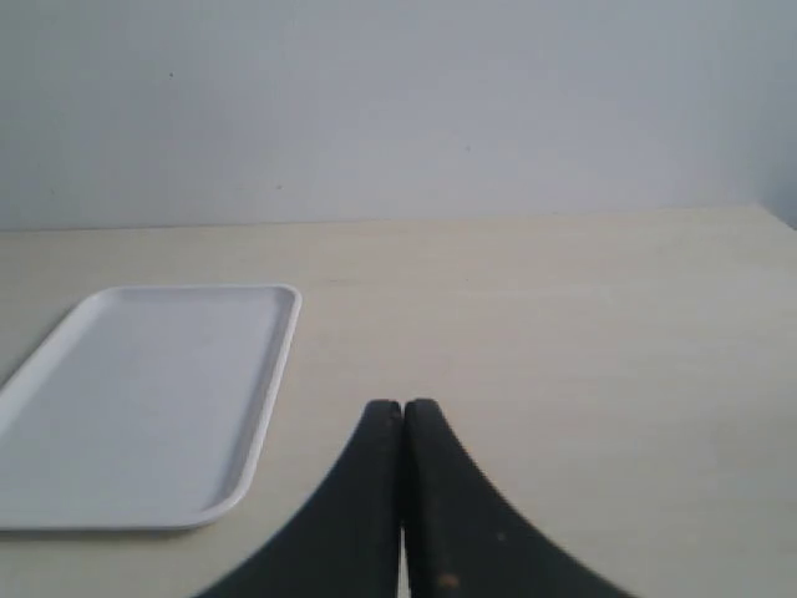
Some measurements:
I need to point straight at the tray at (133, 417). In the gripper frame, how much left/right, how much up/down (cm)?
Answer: 17.6 centimetres to the left / 16.3 centimetres down
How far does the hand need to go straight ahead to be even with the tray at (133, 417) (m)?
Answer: 0.259 metres
